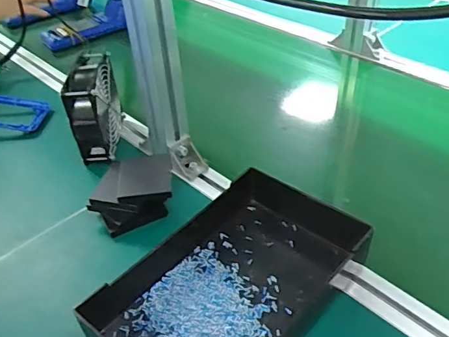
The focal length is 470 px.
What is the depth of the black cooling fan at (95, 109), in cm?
66.5
